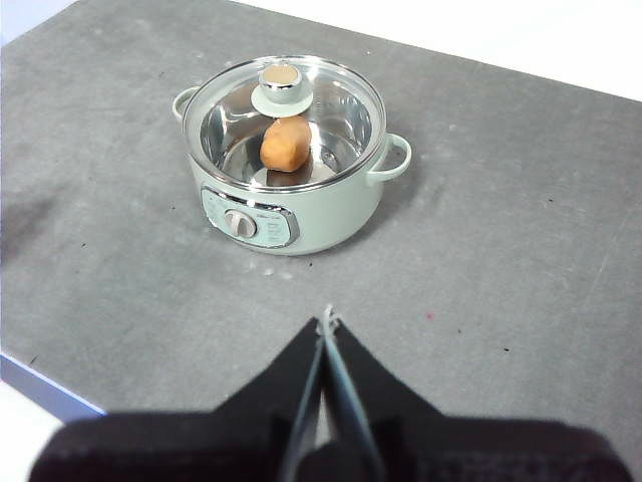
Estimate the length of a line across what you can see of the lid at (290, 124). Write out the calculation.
Physical size ≈ 24.1 cm
Edge pixels: (183, 124), (384, 124)
Size in the image = 384 - 183 = 201 px
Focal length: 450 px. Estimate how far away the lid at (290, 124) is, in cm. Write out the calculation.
Depth = focal length · physical size / size in the image = 450 · 24.1 / 201 = 54.0 cm
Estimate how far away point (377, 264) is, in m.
0.57
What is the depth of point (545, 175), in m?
0.65
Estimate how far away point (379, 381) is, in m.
0.09
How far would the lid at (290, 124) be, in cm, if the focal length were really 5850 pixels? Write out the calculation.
Depth = focal length · physical size / size in the image = 5850 · 24.1 / 201 = 701.4 cm
